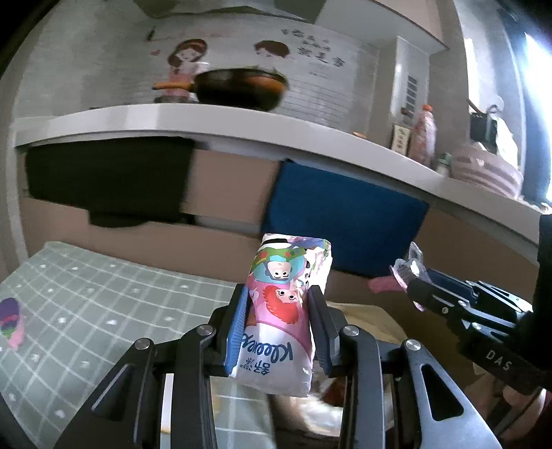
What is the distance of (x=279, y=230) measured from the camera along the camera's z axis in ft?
1.352

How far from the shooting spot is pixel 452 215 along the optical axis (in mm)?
397

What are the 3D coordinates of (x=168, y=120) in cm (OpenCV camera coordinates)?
(-19.4, -20.1, 30.4)

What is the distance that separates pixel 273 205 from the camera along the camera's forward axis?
39.3 cm

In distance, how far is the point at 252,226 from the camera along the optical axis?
0.421m

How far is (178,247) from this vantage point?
1.376 feet

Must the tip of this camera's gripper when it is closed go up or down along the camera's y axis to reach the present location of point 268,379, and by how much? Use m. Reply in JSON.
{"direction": "down", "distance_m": 0.030}

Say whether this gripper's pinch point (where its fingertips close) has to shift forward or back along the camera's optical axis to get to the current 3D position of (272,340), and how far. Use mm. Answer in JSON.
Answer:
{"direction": "back", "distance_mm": 43}

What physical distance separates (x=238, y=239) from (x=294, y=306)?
13.28 inches

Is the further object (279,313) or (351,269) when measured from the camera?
(351,269)

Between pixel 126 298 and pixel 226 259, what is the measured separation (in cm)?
22.7

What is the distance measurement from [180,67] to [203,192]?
0.828 meters

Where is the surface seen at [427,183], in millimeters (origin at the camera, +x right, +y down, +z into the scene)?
(342, -113, 382)

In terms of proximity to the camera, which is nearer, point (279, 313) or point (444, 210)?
point (279, 313)

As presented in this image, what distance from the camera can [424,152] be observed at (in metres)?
0.559

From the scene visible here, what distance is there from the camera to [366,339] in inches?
2.60

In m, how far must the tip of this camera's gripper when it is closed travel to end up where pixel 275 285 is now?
0.023

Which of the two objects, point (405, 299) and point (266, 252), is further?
point (405, 299)

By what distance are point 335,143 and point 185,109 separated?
0.899 feet

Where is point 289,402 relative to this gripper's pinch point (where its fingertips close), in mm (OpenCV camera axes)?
(16, 173, 68)

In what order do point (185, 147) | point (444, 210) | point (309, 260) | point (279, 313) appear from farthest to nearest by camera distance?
point (444, 210)
point (185, 147)
point (309, 260)
point (279, 313)

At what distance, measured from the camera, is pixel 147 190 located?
0.359m

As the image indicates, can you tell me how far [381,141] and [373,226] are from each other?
0.531 m

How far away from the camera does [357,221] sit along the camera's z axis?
423mm

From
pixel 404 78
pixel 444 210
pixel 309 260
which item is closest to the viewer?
pixel 309 260

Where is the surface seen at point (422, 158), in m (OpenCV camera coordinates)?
(0.503, -0.258, 0.571)

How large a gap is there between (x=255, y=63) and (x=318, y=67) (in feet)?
0.950
